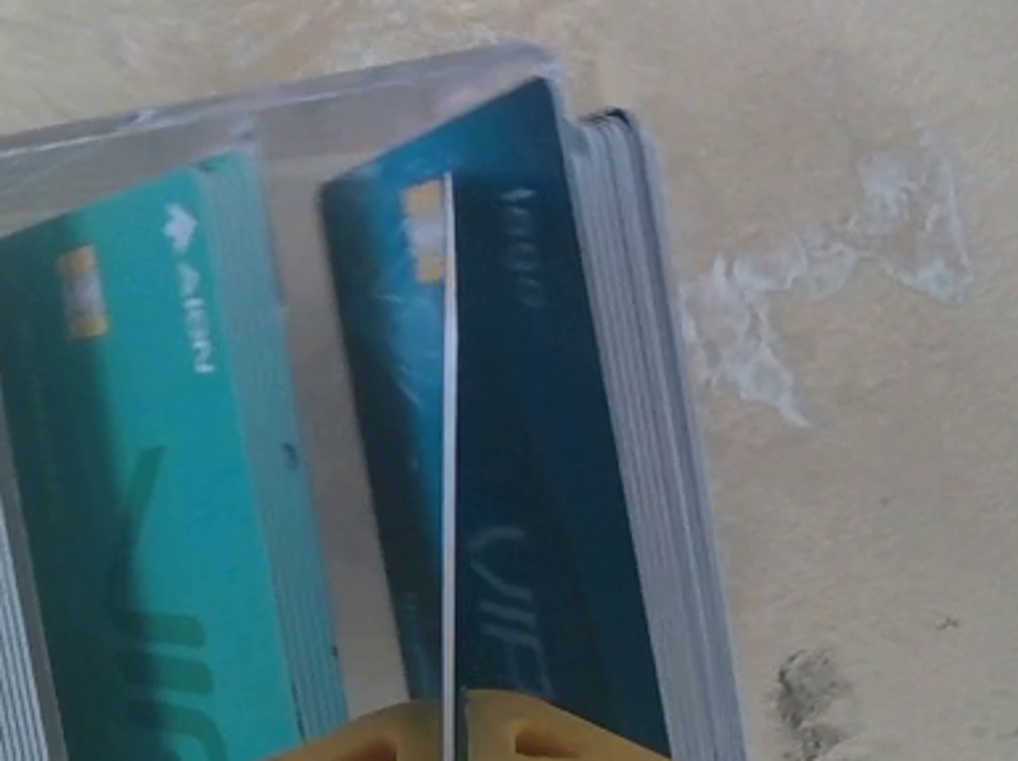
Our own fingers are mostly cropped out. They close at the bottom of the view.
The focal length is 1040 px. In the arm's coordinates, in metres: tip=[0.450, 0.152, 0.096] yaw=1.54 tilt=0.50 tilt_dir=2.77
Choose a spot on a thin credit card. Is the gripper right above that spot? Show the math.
Thin credit card: pixel (551, 587)
Where the gripper would land: (376, 578)
Offset right in the picture ≈ 0.010 m
Offset up in the picture ≈ 0.012 m
Picture right, in the arm's axes = (cos(yaw), sin(yaw)) = (cos(1.54), sin(1.54)) = (0.031, 1.000)
Picture up, in the arm's axes = (-sin(yaw), cos(yaw)) = (-1.000, 0.031)
Move = offset right * picture right + offset up * picture up = 0.010 * (0.031, 1.000) + 0.012 * (-1.000, 0.031) = (-0.012, 0.010) m
Goal = tip + move = (0.450, 0.152) + (-0.012, 0.010) = (0.438, 0.162) m
Length of the move = sqrt((-0.012)^2 + 0.010^2) = 0.016 m
Lined up (within 0.02 m)? 0.016 < 0.02, so yes
